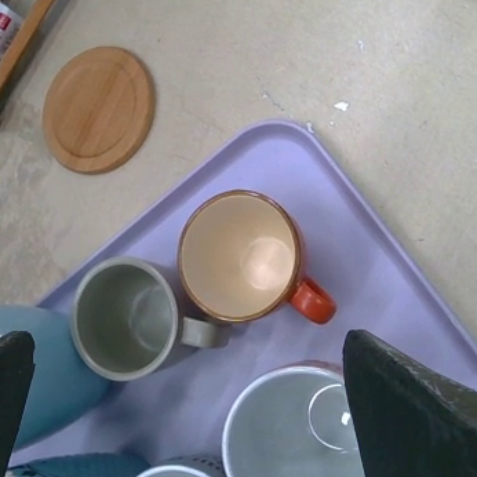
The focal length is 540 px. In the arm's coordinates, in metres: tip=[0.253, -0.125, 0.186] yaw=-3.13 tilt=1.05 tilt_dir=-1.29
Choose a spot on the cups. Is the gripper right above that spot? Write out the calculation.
Cups: pixel (240, 257)
Spot straight below the gripper: (325, 341)
Gap right in the image ≈ -0.043 m
Gap up in the image ≈ 0.048 m
Image right, in the arm's axes = (cos(yaw), sin(yaw)) = (cos(-3.13), sin(-3.13)) = (-1.000, -0.012)
Image up, in the arm's axes = (-sin(yaw), cos(yaw)) = (0.012, -1.000)
Move = gap right × image right + gap up × image up = -0.043 × (-1.000, -0.012) + 0.048 × (0.012, -1.000) = (0.044, -0.047) m
Goal = tip + move = (0.253, -0.125) + (0.044, -0.047) = (0.297, -0.172) m
Distance to move = √(0.044² + (-0.047)²) = 0.064 m
Lined up (within 0.02 m)? 0.064 ≥ 0.02, so no
